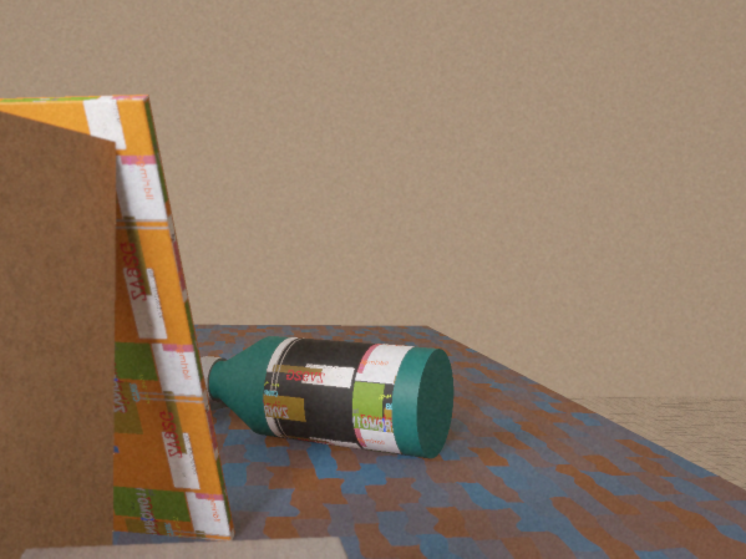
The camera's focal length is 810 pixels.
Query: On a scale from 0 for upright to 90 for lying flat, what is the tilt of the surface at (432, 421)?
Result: ~0 deg
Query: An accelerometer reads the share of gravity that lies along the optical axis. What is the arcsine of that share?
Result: ~3 deg
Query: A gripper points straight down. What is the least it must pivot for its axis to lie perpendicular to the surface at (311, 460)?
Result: ~0 deg
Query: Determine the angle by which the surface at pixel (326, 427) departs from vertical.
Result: ~30 deg
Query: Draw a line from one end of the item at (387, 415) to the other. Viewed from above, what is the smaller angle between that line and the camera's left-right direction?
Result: ~24 deg
